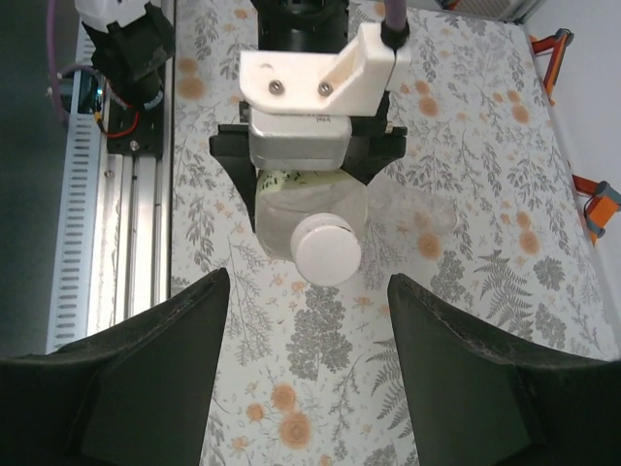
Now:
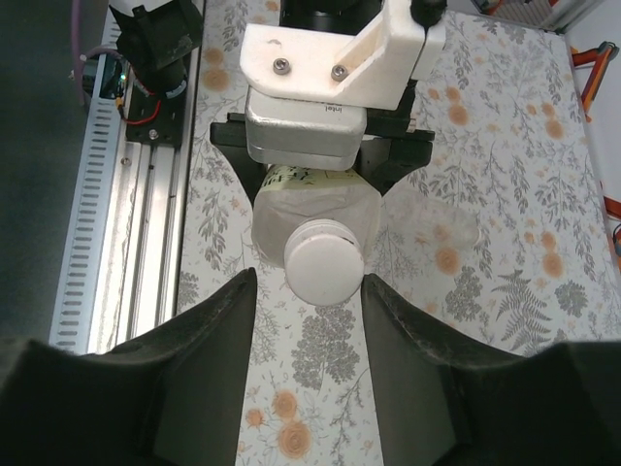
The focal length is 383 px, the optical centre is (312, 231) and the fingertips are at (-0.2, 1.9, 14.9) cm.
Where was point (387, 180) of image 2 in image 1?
[369, 172]
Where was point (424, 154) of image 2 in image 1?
[400, 148]
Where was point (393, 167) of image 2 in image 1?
[373, 161]
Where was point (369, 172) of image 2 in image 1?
[351, 167]
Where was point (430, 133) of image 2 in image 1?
[404, 129]
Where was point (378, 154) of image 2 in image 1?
[359, 151]
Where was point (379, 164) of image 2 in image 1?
[361, 160]
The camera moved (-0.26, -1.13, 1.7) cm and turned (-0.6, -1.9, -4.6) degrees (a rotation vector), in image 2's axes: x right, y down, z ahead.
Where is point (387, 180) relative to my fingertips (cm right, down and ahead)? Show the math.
In image 1: (369, 172)
Lens distortion: small
With the camera's turn undone = (369, 172) rotated by (0.6, 1.9, 4.6) degrees = (387, 173)
Disparity in y = 173 - 180 = -7 px, too small to triangulate
Depth by eye: about 22.6 cm
Right of the camera = (x - centre x) * depth / focal length = (387 - 312) * 22.6 / 383 = 4.4 cm
Down from the camera = (y - centre y) * depth / focal length = (180 - 231) * 22.6 / 383 = -3.0 cm
From the fingertips = (right, down, depth) - fingertips = (4.4, -3.0, 22.6) - (-0.2, 1.9, 14.9) = (4.6, -4.9, 7.7) cm
Is that point where the fingertips would close? no
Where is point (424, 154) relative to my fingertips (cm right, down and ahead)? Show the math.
In image 1: (400, 148)
Lens distortion: small
With the camera's turn undone = (400, 148) rotated by (0.6, 1.9, 4.6) degrees = (420, 151)
Disparity in x = 420 - 424 = -4 px, too small to triangulate
Depth by eye: about 19.1 cm
Right of the camera = (x - centre x) * depth / focal length = (424 - 312) * 19.1 / 383 = 5.6 cm
Down from the camera = (y - centre y) * depth / focal length = (154 - 231) * 19.1 / 383 = -3.8 cm
From the fingertips = (right, down, depth) - fingertips = (5.6, -3.8, 19.1) - (-0.2, 1.9, 14.9) = (5.8, -5.7, 4.2) cm
Is that point where the fingertips would close? no
